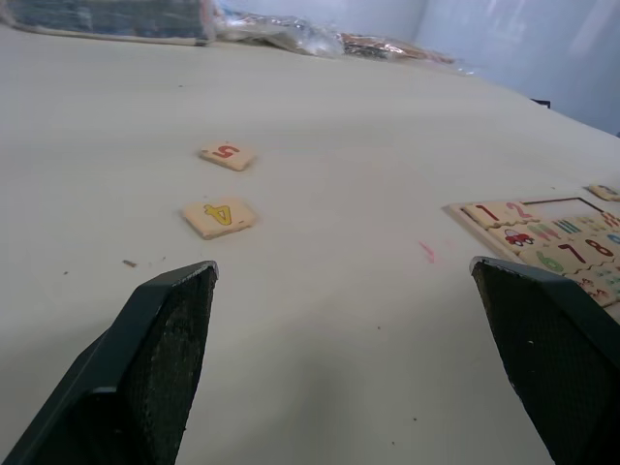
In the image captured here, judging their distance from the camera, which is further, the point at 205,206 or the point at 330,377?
the point at 205,206

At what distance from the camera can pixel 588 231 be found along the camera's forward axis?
0.33 metres

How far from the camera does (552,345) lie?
7.0 cm

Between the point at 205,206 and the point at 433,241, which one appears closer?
the point at 205,206

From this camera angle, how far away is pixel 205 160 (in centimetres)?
28.3

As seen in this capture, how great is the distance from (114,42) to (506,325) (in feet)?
1.81

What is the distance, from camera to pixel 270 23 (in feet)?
2.05

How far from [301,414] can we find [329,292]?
0.231 feet

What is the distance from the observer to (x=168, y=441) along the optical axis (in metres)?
0.07

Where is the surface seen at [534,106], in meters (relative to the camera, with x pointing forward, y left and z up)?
(0.778, -0.453, 0.252)

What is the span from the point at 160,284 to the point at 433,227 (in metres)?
0.24

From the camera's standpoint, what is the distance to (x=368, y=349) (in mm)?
173

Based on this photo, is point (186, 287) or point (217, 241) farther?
point (217, 241)

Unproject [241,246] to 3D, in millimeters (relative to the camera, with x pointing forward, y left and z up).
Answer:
(213, 39, -9)

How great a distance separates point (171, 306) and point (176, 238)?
142mm

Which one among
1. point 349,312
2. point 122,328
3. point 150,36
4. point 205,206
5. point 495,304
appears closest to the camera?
point 122,328

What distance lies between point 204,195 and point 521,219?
25.3 centimetres

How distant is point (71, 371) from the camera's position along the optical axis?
0.198 feet

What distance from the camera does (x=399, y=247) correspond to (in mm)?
249

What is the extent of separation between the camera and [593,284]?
0.26m

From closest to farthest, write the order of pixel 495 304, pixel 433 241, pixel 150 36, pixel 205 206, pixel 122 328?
pixel 122 328 → pixel 495 304 → pixel 205 206 → pixel 433 241 → pixel 150 36

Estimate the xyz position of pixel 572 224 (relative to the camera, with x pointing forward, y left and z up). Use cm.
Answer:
(33.1, -22.6, 0.5)

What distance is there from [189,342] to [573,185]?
478 millimetres
